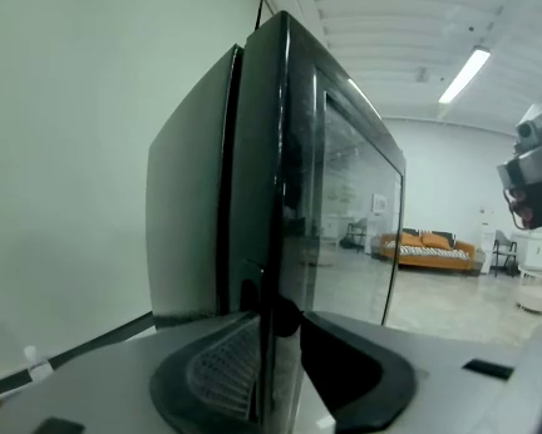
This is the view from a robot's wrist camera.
**For point (346,88) and point (200,55), whose distance to the camera is larger?**
Point (200,55)

**Give me the direct distance from point (437,164) to point (200,55).**
Roughly 4.095 metres

**What's the 3D distance point (289,73) to point (346,88)?**
Roughly 0.062 metres

